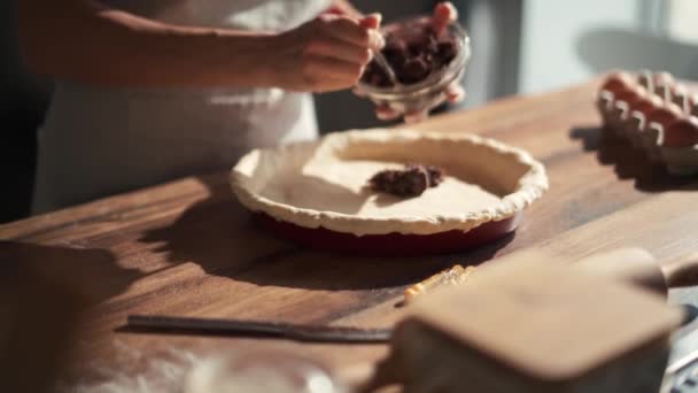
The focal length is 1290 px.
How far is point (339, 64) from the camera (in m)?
1.36
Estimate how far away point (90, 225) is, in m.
1.36
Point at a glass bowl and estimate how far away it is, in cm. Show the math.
Location: (426, 86)
Edge pixels: (382, 105), (468, 38)
Apparent size = √((468 − 382)² + (105 − 38)²) = 109 px
Actual size ≈ 12.0 cm
Depth = focal length × actual size ÷ apparent size = 1290 × 12.0 ÷ 109 = 142.0 cm
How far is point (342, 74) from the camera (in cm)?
136.3
